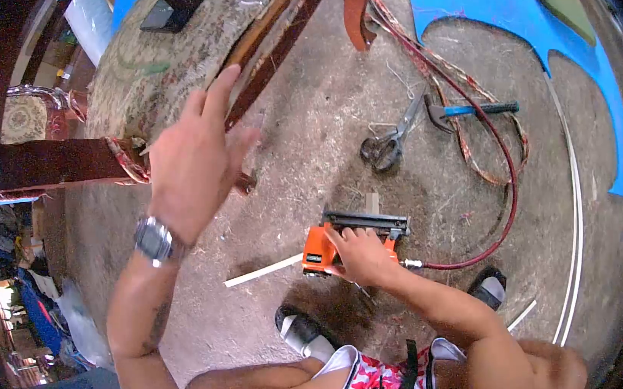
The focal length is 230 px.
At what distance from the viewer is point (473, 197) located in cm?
45.1

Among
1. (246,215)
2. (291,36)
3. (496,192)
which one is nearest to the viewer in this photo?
(291,36)

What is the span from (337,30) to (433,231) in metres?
0.61

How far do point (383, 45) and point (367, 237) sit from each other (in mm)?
509

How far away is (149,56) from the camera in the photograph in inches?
9.72

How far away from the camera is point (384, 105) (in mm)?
522

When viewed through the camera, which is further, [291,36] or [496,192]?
[496,192]

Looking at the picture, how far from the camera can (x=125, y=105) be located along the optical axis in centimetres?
25.1

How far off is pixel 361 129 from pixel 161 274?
500 mm

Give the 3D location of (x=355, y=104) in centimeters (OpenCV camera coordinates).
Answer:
(10.9, -22.3, 54.1)

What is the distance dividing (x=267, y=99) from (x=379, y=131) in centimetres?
31.9

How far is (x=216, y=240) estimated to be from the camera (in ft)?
2.12

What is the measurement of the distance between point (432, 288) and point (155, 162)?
0.39m

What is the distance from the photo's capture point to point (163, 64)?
0.775ft

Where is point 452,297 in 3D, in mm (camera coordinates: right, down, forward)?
(215, 157, 282)

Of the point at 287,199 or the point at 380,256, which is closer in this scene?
the point at 380,256

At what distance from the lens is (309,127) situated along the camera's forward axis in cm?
57.4

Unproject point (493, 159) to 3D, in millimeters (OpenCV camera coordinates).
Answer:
(448, -83, 441)

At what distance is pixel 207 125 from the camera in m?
0.16

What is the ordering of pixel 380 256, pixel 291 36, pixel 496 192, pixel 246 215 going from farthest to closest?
pixel 246 215 > pixel 496 192 > pixel 380 256 > pixel 291 36

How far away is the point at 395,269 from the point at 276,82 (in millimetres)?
564

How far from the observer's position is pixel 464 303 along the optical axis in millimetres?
269
